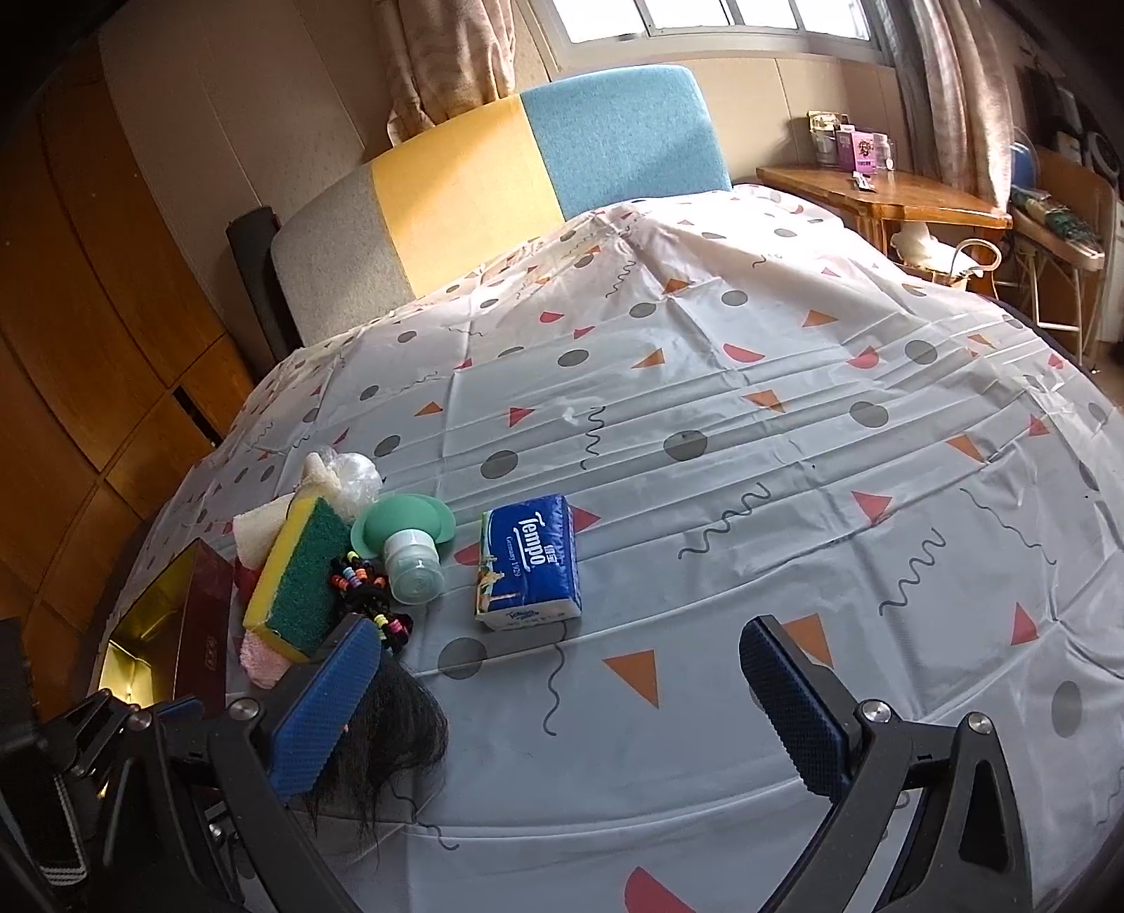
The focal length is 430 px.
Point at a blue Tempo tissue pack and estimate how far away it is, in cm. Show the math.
Position in the image: (528, 556)
Opposite edges: (479, 567), (575, 557)
Size in the image = sqrt((575 - 479)^2 + (567 - 557)^2) = 97 px
Physical size ≈ 5.5 cm
Distance = focal length * physical size / size in the image = 430 * 5.5 / 97 = 24.4 cm
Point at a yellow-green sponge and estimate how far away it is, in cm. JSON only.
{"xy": [290, 609], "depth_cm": 21.7}
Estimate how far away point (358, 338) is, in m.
0.643
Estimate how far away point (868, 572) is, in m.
0.184
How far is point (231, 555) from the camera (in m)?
0.378
